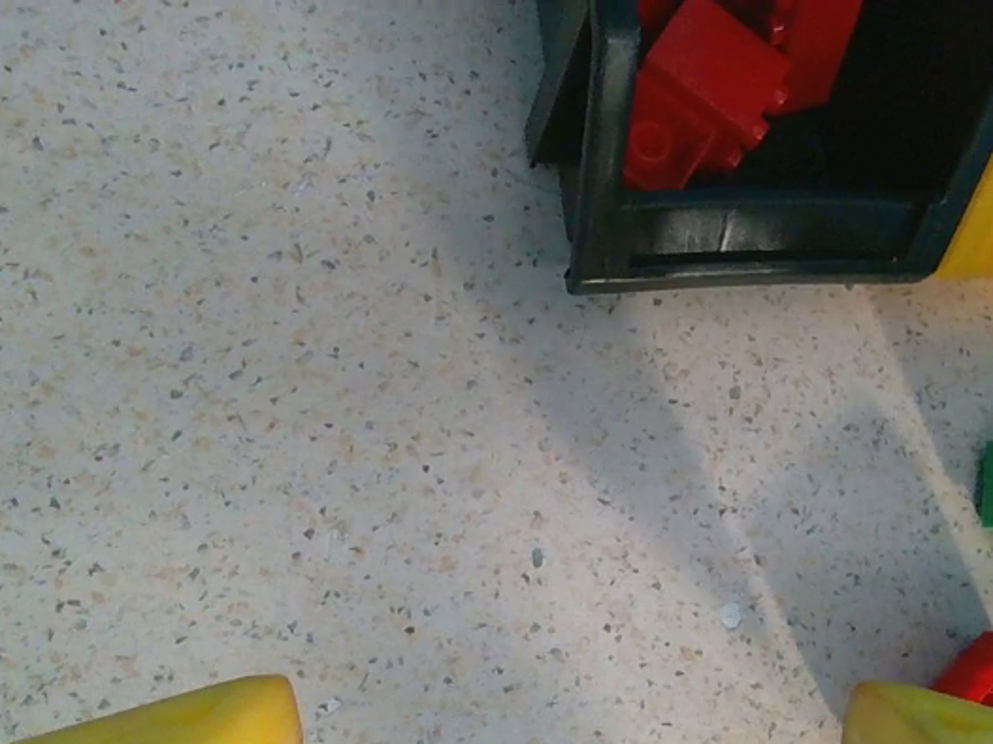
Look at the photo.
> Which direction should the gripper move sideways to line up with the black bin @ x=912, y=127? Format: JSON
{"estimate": "right"}
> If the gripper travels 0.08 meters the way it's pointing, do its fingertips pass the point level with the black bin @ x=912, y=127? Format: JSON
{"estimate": false}
